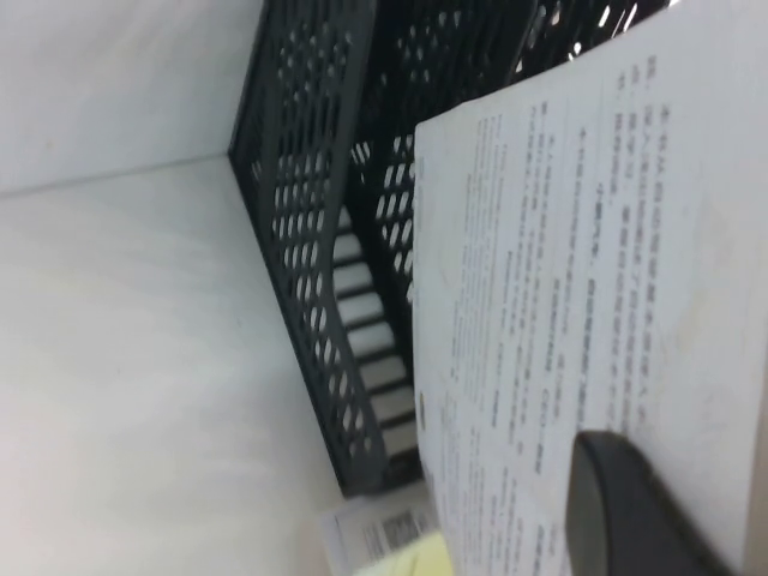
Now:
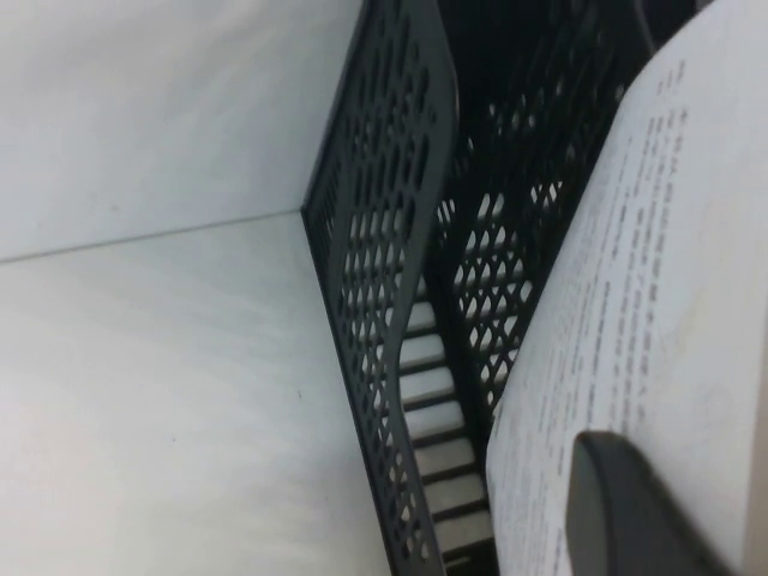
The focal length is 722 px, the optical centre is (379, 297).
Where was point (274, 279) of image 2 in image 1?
[207, 218]
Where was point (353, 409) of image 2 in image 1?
[290, 333]
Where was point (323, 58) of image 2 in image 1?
out of view
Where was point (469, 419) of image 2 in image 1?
[398, 336]
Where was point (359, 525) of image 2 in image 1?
[303, 438]
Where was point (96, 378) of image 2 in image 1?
[39, 315]
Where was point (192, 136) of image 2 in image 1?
[121, 69]
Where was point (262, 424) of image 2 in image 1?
[205, 352]
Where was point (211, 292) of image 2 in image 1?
[147, 232]
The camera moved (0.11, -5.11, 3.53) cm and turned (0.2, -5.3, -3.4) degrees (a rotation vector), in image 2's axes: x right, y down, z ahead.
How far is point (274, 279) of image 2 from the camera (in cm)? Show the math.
Match in image 1: (207, 218)
Lens distortion: small
Corrected for the turn = (207, 218) rotated by (-0.2, 5.3, 3.4) degrees = (281, 214)
Disparity in y = 214 - 279 = -65 px
Pixels from centre = 214 - 297 = -83 px
Depth = (focal length * move down - pixels from centre * move ahead) / disparity = (722 * (-5.11) - (-83) * 3.53) / (-65) = (-3689.42 - (-292.99)) / (-65) = -3396.43 / (-65) = 52.3 cm
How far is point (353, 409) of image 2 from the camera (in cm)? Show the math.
Match in image 1: (290, 333)
Lens distortion: small
Corrected for the turn = (290, 333) rotated by (-0.2, 5.3, 3.4) degrees = (355, 332)
Disparity in y = 332 - 409 = -77 px
Pixels from centre = 332 - 297 = 35 px
Depth = (focal length * move down - pixels from centre * move ahead) / disparity = (722 * (-5.11) - 35 * 3.53) / (-77) = (-3689.42 - 123.55) / (-77) = -3812.97 / (-77) = 49.5 cm
